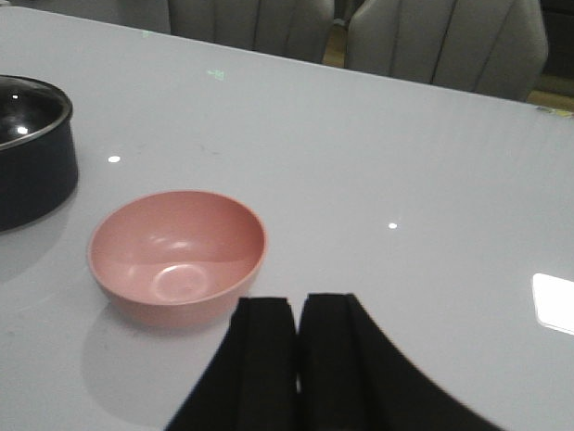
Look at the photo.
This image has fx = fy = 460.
Prompt: Guess how far the spot at <214, 302> is from the lens.
Response: 32.0 centimeters.

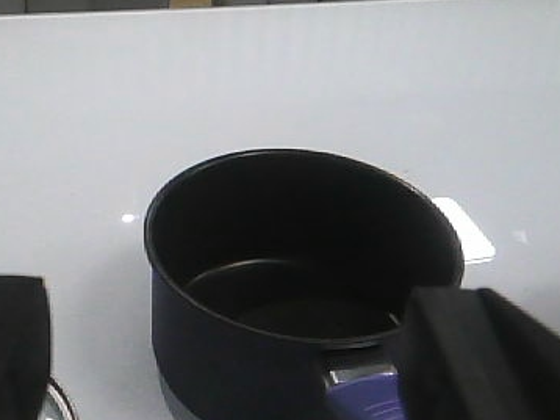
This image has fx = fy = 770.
Prompt: Guess how far the spot at <459, 381> is from the lens.
Response: 9.1 centimeters.

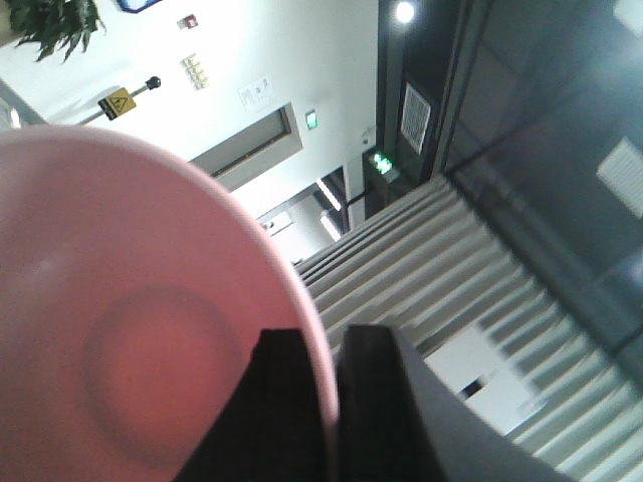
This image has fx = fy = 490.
Prompt: Guess how far the spot at <151, 432> is from the lens.
Response: 14.6 centimeters.

